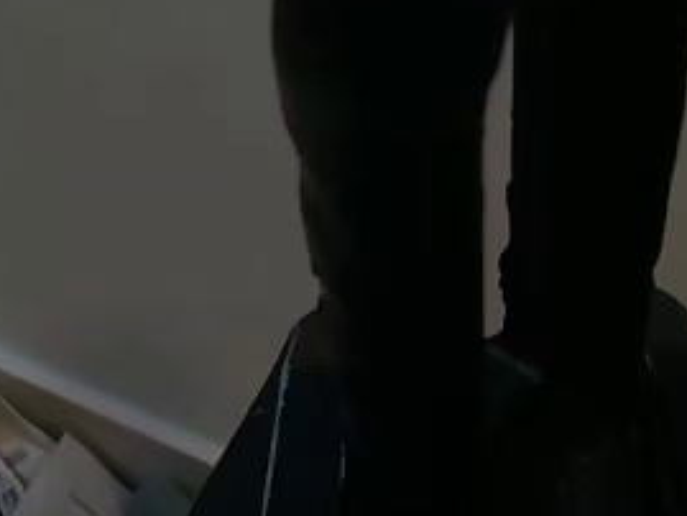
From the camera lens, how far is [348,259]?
0.06m

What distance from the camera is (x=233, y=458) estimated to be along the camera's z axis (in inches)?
3.01

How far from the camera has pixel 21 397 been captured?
579 mm

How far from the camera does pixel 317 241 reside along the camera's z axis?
62 mm

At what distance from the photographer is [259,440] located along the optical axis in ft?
0.25
